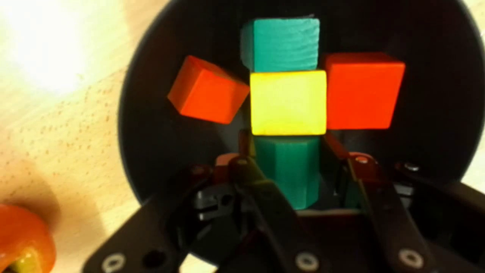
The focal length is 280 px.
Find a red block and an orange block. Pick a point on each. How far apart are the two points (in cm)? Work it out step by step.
Red block: pixel (363, 96), depth ≈ 14.5 cm
Orange block: pixel (213, 94), depth ≈ 14.8 cm
Gap across the image ≈ 7.8 cm
Depth gap = 14.8 - 14.5 = 0.3 cm
Straight-line distance = √(gap across the image² + depth gap²) = √(7.8² + 0.3²) = 7.8 cm
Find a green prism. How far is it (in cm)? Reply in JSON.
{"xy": [294, 174], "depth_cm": 14.6}
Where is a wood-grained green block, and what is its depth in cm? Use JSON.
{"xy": [287, 45], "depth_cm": 13.4}
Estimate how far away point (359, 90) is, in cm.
14.3
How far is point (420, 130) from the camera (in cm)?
16.1
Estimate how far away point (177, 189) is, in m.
0.104
